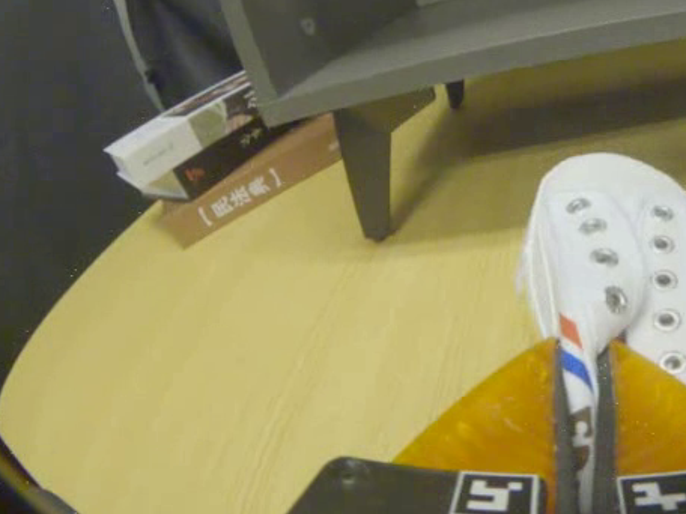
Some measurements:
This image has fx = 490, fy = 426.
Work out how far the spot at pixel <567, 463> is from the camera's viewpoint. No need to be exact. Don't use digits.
Nine centimetres.
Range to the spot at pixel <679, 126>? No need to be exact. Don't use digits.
Thirty centimetres.
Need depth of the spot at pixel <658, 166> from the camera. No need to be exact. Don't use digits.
Twenty-seven centimetres.
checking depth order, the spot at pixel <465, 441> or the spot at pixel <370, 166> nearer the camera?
The spot at pixel <465, 441>.
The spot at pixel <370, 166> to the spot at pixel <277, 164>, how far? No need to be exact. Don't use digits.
Twenty-one centimetres.
